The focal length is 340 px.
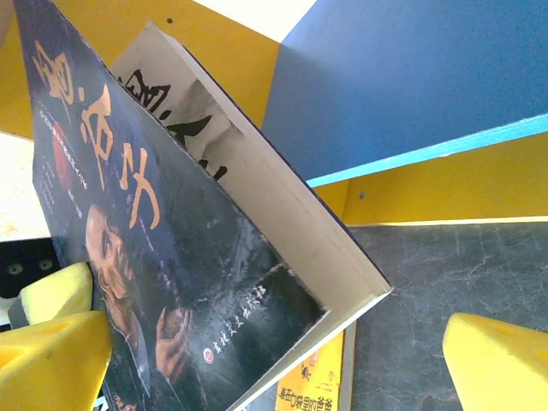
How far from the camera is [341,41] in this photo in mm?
262

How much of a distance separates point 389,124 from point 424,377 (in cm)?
22.4

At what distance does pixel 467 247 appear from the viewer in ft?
0.909

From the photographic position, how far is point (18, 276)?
22.9 cm

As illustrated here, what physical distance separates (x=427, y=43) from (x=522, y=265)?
6.79 inches

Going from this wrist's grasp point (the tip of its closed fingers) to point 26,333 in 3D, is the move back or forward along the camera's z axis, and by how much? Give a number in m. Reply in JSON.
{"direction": "back", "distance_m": 0.018}

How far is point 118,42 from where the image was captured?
1.080ft

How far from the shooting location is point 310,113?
0.281 metres

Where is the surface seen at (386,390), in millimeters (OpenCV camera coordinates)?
(103, 177, 313)

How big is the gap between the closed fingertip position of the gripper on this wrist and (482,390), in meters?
0.051

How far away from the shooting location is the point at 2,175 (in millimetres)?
626

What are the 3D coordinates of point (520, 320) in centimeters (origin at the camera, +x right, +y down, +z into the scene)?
(16.8, 8.1, 22.9)

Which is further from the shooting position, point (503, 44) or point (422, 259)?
point (422, 259)

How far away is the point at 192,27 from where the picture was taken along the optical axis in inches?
14.32

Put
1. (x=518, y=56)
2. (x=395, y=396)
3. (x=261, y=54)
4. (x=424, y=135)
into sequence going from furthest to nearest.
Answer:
(x=261, y=54)
(x=395, y=396)
(x=424, y=135)
(x=518, y=56)

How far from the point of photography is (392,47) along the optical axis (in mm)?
200

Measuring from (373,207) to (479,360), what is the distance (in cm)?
30.8

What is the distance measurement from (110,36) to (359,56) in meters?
0.250

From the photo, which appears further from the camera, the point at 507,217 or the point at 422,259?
the point at 422,259

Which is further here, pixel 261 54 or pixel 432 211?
pixel 261 54

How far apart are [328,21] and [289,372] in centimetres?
41.0

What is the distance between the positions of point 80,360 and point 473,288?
0.905 ft

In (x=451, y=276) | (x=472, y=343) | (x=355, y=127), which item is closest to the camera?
(x=472, y=343)

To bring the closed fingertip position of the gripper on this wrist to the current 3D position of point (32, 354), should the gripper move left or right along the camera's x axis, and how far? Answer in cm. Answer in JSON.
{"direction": "left", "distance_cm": 5.0}

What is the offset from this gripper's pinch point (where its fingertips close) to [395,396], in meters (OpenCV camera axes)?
(0.107, 0.142, 0.210)

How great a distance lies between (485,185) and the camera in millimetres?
264

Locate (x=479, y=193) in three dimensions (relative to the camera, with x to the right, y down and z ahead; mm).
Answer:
(162, -8, 267)
